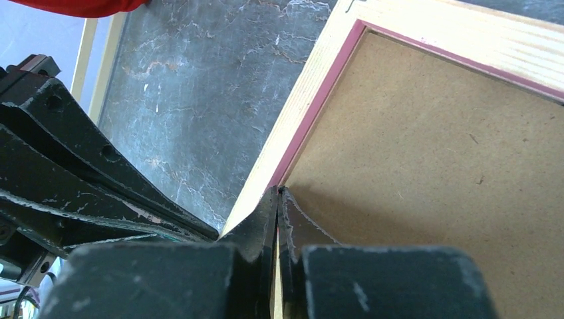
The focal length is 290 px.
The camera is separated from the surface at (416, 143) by 0.11 m.
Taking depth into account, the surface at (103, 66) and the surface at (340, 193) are 0.43 m apart.
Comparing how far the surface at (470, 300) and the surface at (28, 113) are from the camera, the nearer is the surface at (470, 300).
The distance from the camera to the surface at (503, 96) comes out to 0.09 m.
